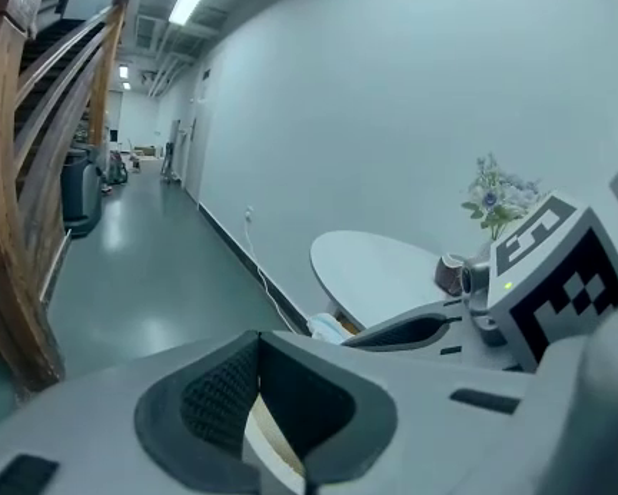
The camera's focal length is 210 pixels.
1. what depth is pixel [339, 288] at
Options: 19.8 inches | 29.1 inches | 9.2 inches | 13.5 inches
13.5 inches
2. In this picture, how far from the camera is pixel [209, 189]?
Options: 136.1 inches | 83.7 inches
83.7 inches
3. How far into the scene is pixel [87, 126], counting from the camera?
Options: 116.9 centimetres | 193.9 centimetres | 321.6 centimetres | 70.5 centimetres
116.9 centimetres
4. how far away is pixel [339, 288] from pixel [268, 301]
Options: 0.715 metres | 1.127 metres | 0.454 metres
1.127 metres
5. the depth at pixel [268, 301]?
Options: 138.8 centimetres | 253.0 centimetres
138.8 centimetres
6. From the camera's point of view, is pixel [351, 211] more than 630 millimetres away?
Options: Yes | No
Yes
